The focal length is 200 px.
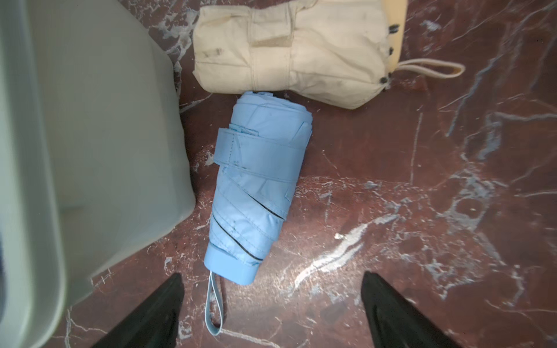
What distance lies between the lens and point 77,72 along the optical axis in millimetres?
101

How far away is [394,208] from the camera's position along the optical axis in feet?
0.591

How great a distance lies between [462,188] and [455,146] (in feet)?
0.113

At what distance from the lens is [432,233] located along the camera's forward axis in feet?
0.573

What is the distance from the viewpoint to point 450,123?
0.171 meters

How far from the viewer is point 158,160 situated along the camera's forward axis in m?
0.158

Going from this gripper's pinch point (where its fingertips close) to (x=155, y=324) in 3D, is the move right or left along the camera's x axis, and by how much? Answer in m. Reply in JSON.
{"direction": "left", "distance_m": 0.045}

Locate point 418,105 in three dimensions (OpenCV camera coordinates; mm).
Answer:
(130, -55, 176)

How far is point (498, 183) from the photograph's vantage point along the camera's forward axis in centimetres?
16.5

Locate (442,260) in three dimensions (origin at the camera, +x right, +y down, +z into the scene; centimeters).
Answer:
(15.0, 7.4, 17.4)

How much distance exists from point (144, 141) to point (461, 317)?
11.72 inches

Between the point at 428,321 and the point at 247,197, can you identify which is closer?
the point at 428,321

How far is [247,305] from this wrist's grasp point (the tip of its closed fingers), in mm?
143

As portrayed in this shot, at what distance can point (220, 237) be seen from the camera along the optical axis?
0.180 m

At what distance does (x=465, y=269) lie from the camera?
17.0cm

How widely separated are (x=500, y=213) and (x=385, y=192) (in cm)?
9.1

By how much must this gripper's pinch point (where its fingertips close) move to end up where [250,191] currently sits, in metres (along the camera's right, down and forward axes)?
(-0.020, -0.035, 0.069)

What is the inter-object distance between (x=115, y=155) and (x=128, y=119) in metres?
0.029

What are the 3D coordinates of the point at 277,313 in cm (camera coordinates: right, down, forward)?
(0.4, 13.7, 20.2)

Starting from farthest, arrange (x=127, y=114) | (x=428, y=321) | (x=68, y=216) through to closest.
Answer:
(x=127, y=114), (x=68, y=216), (x=428, y=321)

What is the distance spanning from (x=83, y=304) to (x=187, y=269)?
15.7 cm

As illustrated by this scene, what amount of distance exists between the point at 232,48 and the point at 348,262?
20.0 centimetres

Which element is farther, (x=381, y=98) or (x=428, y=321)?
(x=381, y=98)

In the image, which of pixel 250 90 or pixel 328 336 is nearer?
pixel 250 90

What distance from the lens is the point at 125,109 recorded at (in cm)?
13.1

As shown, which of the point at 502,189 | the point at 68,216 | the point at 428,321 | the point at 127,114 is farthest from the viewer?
the point at 502,189

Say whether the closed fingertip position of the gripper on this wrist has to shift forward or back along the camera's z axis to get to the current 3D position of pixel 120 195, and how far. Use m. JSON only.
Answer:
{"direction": "forward", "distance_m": 0.021}
